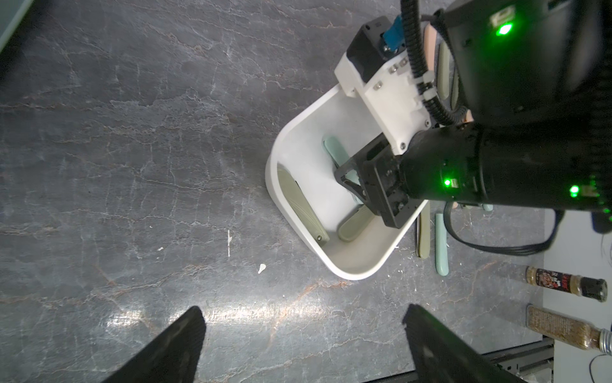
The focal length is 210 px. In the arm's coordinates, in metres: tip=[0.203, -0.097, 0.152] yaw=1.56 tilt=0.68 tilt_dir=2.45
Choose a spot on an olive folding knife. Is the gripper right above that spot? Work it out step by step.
Olive folding knife: pixel (300, 205)
Going straight down, the gripper lands at: (240, 250)
Offset right in the picture ≈ 0.057 m
Offset up in the picture ≈ 0.044 m
Picture right, in the arm's axes = (cos(yaw), sin(yaw)) = (cos(1.56), sin(1.56)) = (0.011, 1.000)
Picture up, in the arm's axes = (-sin(yaw), cos(yaw)) = (-1.000, 0.011)
Move = offset right × picture right + offset up × picture up = 0.057 × (0.011, 1.000) + 0.044 × (-1.000, 0.011) = (-0.043, 0.057) m
New position = tip + move = (0.203, -0.097) + (-0.043, 0.057) = (0.160, -0.040) m
Length of the move = √((-0.043)² + 0.057²) = 0.071 m
Lined up (within 0.02 m)? 0.071 ≥ 0.02, so no
